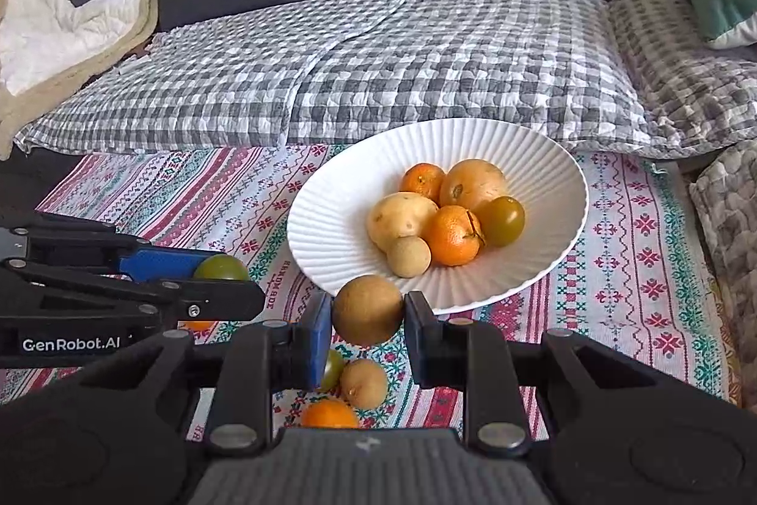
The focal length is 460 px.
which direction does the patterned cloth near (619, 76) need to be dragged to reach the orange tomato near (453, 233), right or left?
left
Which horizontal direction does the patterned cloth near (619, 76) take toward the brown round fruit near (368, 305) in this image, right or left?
left
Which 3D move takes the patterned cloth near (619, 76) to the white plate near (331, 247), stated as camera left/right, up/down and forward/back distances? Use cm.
29.4 left / 16.4 down / 10.5 back
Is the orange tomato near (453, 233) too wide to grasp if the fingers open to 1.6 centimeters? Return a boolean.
True
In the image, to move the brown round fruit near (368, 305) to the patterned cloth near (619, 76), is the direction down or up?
up
